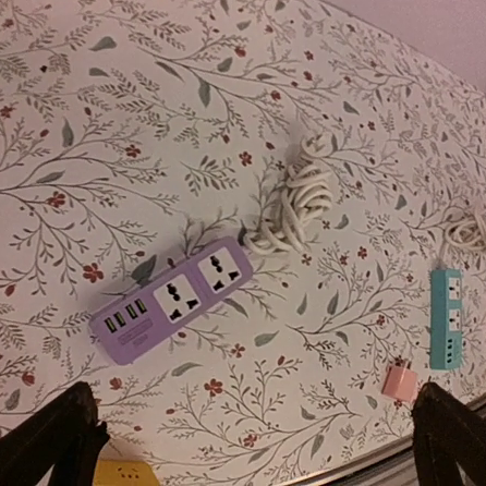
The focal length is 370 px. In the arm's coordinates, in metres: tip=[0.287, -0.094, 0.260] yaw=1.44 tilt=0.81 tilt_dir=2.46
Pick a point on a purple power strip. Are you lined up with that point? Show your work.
Purple power strip: at (142, 319)
Spot straight below the gripper: (124, 336)
Gap right in the picture ~ 0.015 m
Gap up in the picture ~ 0.015 m
Picture right, in the arm's axes = (cos(yaw), sin(yaw)) = (cos(1.44), sin(1.44)) = (0.130, 0.991)
Picture up, in the arm's axes = (-sin(yaw), cos(yaw)) = (-0.991, 0.130)
Move = gap right * picture right + gap up * picture up = 0.015 * (0.130, 0.991) + 0.015 * (-0.991, 0.130) = (-0.013, 0.017) m
New position = tip + move = (0.287, -0.094) + (-0.013, 0.017) = (0.274, -0.077) m
Length of the move = sqrt((-0.013)**2 + 0.017**2) = 0.021 m
Lined up (within 0.02 m)? 0.021 >= 0.02, so no
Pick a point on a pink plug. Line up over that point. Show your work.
Pink plug: at (401, 381)
Spot straight below the gripper: (124, 336)
Gap right in the picture ~ 0.349 m
Gap up in the picture ~ -0.081 m
Picture right, in the arm's axes = (cos(yaw), sin(yaw)) = (cos(1.44), sin(1.44)) = (0.130, 0.991)
Picture up, in the arm's axes = (-sin(yaw), cos(yaw)) = (-0.991, 0.130)
Move = gap right * picture right + gap up * picture up = 0.349 * (0.130, 0.991) + (-0.081) * (-0.991, 0.130) = (0.126, 0.335) m
New position = tip + move = (0.287, -0.094) + (0.126, 0.335) = (0.413, 0.241) m
Length of the move = sqrt(0.126**2 + 0.335**2) = 0.358 m
Already lined up (within 0.02 m)? 0.358 >= 0.02, so no
